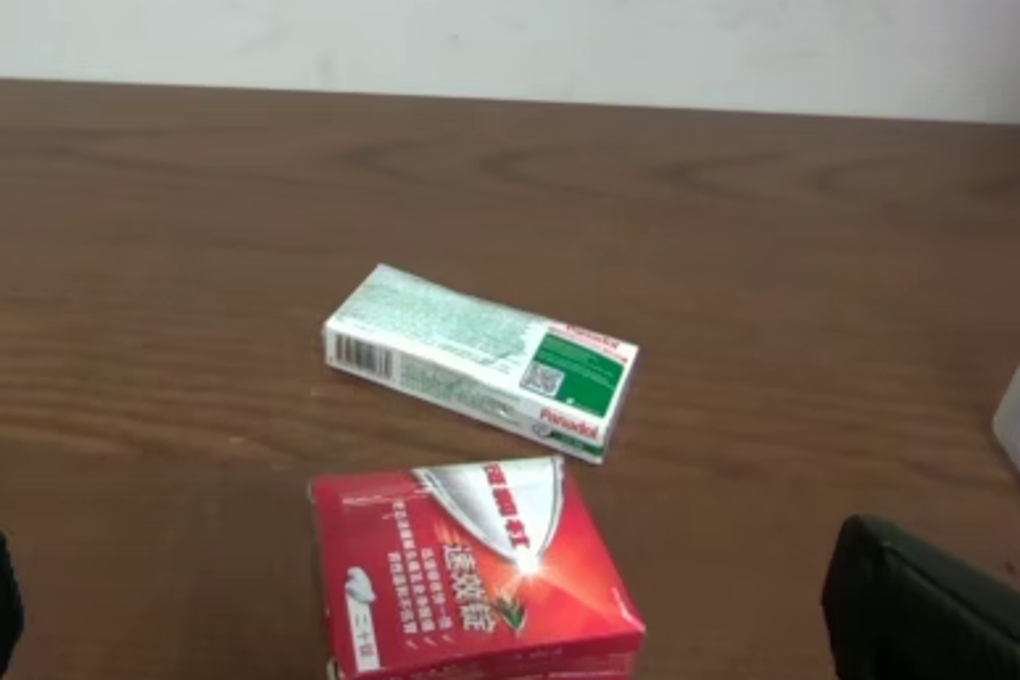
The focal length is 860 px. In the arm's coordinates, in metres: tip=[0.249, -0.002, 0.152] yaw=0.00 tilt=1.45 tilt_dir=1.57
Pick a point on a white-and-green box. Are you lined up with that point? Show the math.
White-and-green box: at (504, 365)
Spot straight below the gripper: below the picture
Error right in the picture ~ 0.047 m
Error up in the picture ~ 0.194 m
Picture right, in the arm's axes = (cos(yaw), sin(yaw)) = (cos(0.00), sin(0.00)) = (1.000, 0.000)
Picture up, in the arm's axes = (-sin(yaw), cos(yaw)) = (0.000, 1.000)
Move = error right * picture right + error up * picture up = 0.047 * (1.000, 0.000) + 0.194 * (0.000, 1.000) = (0.047, 0.194) m
Goal = tip + move = (0.249, -0.002) + (0.047, 0.194) = (0.296, 0.192) m
Length of the move = sqrt(0.047**2 + 0.194**2) = 0.200 m
Lined up (within 0.02 m)? 0.200 >= 0.02, so no
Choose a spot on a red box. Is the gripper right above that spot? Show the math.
Red box: at (481, 612)
Spot straight below the gripper: below the picture
Error right in the picture ~ 0.029 m
Error up in the picture ~ 0.082 m
Picture right, in the arm's axes = (cos(yaw), sin(yaw)) = (cos(0.00), sin(0.00)) = (1.000, 0.000)
Picture up, in the arm's axes = (-sin(yaw), cos(yaw)) = (0.000, 1.000)
Move = error right * picture right + error up * picture up = 0.029 * (1.000, 0.000) + 0.082 * (0.000, 1.000) = (0.029, 0.082) m
Goal = tip + move = (0.249, -0.002) + (0.029, 0.082) = (0.278, 0.080) m
Length of the move = sqrt(0.029**2 + 0.082**2) = 0.087 m
Lined up (within 0.02 m)? 0.087 >= 0.02, so no
